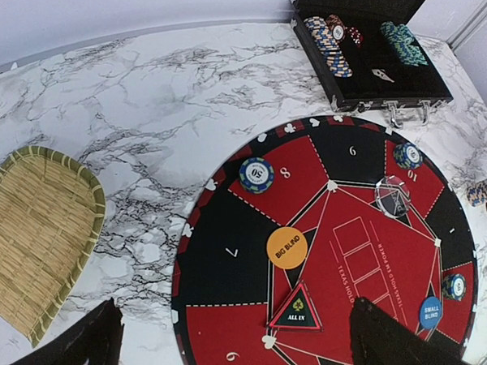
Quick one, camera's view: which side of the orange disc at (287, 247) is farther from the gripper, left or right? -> right
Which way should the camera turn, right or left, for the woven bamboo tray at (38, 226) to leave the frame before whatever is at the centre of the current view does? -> right
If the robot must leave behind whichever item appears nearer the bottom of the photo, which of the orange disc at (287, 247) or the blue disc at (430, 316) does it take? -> the orange disc
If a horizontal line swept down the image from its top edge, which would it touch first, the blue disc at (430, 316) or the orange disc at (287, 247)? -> the orange disc
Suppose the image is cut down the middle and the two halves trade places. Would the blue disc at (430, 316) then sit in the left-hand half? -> yes
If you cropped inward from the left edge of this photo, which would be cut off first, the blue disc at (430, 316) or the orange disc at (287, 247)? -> the orange disc
